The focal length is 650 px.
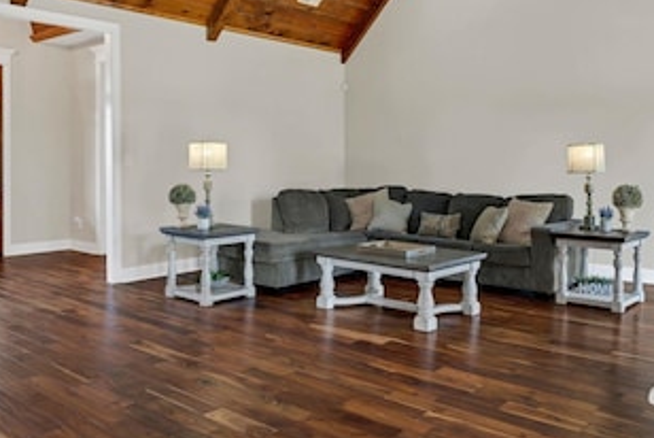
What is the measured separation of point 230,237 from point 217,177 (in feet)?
5.64

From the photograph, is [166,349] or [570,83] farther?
[570,83]

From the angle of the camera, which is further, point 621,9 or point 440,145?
point 440,145

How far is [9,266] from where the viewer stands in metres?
7.34

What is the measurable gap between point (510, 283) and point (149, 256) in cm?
348

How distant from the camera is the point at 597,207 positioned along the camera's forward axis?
20.7ft

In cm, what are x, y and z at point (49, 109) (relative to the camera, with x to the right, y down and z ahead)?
(-354, -142, 841)

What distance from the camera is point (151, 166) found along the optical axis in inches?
256

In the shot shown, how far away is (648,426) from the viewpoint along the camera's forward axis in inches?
111

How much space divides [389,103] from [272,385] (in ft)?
16.8

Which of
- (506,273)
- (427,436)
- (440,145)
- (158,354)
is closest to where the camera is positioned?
(427,436)

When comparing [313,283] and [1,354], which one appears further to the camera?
[313,283]

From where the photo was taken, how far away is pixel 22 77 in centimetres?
808

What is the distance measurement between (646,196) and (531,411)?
374 centimetres

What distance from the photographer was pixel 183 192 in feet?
18.8

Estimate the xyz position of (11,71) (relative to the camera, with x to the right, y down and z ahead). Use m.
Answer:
(-3.82, -1.81, 7.97)

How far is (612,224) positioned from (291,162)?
370 cm

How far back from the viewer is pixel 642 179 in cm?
597

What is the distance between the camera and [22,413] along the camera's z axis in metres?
3.09

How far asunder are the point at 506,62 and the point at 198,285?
3.91 m

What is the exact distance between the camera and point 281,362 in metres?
3.81

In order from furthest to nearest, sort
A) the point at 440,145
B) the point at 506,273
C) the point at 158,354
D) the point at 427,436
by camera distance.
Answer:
1. the point at 440,145
2. the point at 506,273
3. the point at 158,354
4. the point at 427,436

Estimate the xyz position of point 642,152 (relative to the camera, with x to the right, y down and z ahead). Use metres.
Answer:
(2.96, -0.63, 5.96)
